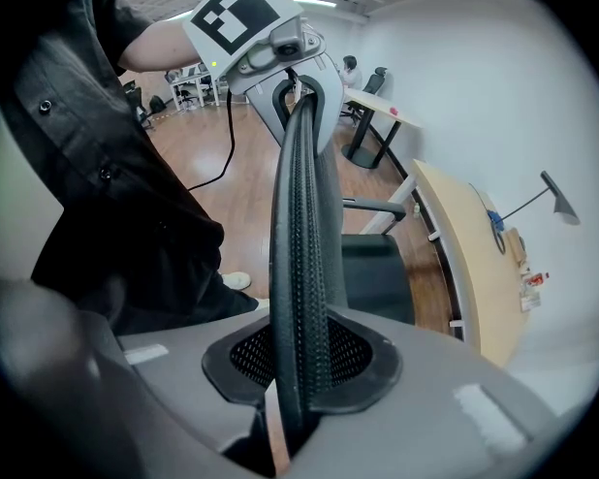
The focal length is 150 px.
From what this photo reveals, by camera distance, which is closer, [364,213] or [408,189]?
[408,189]

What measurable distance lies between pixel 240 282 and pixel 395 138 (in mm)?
2821

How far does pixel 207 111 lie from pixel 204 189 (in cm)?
256.2

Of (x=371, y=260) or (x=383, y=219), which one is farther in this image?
(x=383, y=219)

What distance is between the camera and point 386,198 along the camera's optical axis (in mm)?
1528

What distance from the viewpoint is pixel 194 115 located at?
2.108 m

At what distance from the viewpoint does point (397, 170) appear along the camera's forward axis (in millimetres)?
1831

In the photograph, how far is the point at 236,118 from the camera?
202.8cm

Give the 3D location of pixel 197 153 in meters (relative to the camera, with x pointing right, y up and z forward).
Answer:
(-1.358, 1.111, 1.532)

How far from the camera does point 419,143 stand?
1363mm

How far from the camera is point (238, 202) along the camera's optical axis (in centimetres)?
126.3

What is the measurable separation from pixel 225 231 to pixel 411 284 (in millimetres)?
1692

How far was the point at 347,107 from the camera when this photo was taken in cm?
234.0

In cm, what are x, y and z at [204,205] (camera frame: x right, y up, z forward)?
(-88.7, 31.5, 122.0)

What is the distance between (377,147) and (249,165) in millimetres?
2093

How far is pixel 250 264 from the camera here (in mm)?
1060

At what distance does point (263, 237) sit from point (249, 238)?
109 millimetres

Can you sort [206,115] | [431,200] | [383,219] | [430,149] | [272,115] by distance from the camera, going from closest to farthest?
[272,115]
[431,200]
[383,219]
[430,149]
[206,115]

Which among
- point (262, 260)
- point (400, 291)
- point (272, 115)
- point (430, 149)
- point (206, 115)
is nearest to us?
point (272, 115)

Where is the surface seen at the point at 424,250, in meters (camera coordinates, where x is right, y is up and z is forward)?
(1.325, -0.132, 1.269)

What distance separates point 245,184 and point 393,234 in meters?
1.554

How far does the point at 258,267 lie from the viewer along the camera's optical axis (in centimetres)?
105.8
